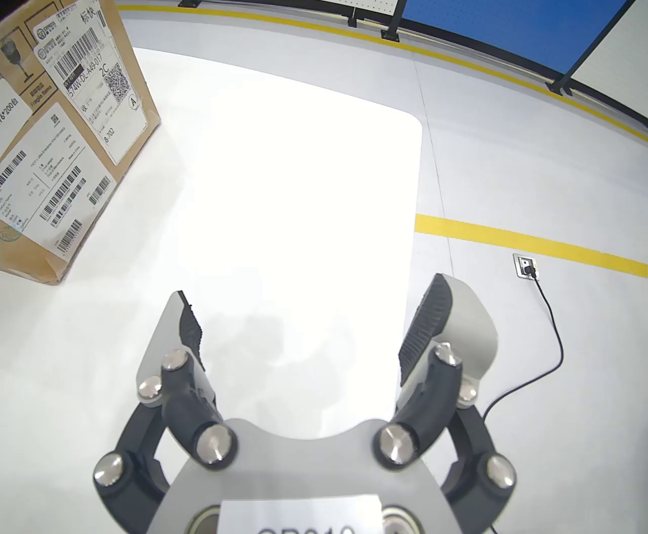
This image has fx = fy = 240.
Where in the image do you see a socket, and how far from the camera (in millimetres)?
[527, 266], 1053mm
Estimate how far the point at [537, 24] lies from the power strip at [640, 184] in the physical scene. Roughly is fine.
I can't find the power strip in this picture.
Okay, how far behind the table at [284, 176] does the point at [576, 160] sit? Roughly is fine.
1221mm
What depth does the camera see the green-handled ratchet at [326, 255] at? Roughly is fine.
I can't spot any green-handled ratchet.
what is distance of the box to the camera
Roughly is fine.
189mm
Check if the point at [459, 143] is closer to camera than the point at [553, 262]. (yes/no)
no
